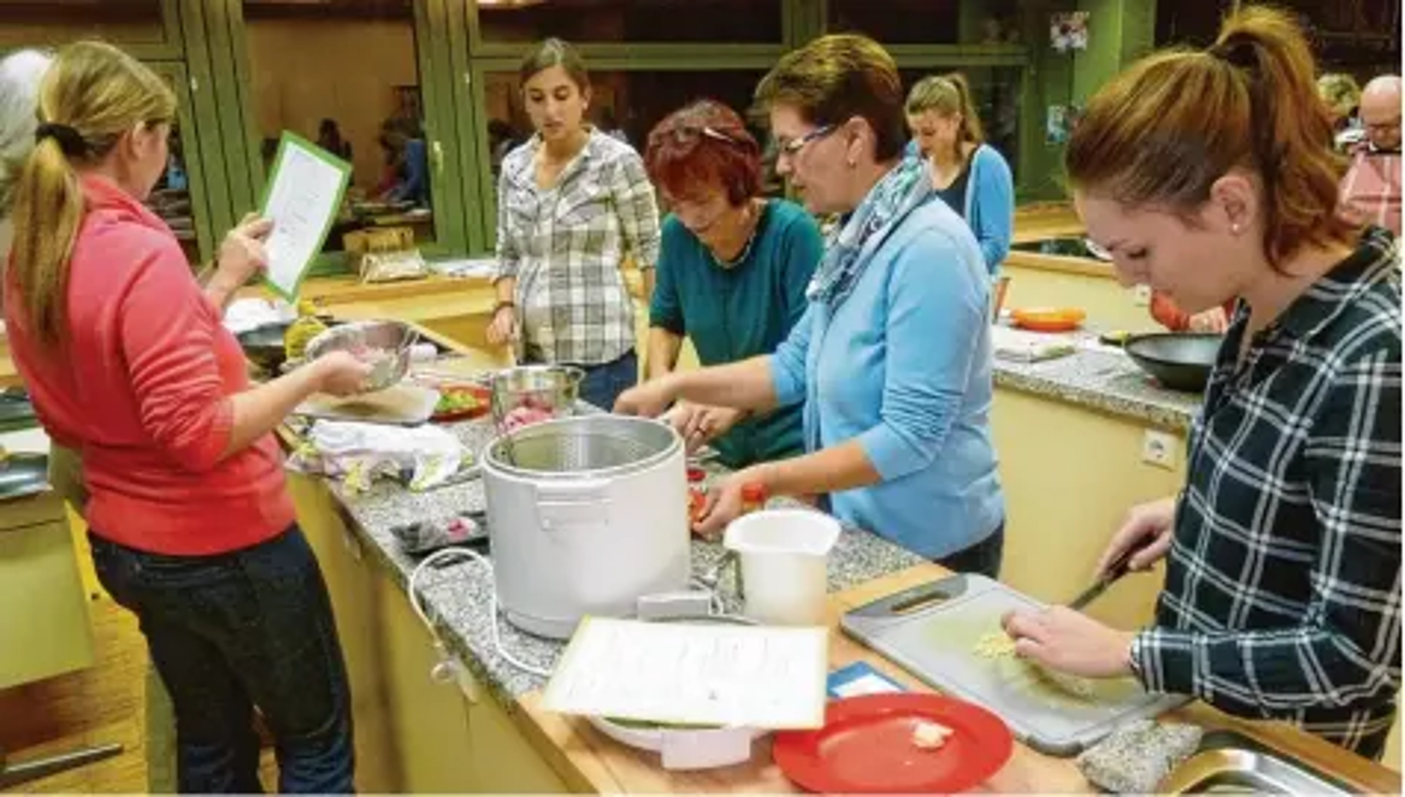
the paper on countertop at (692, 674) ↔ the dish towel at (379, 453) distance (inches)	40.3
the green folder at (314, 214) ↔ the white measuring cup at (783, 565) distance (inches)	52.0
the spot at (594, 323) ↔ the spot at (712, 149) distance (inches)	44.3
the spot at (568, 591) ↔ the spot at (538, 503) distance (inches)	4.8
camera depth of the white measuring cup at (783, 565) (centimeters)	171.3
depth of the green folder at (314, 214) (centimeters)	265.5
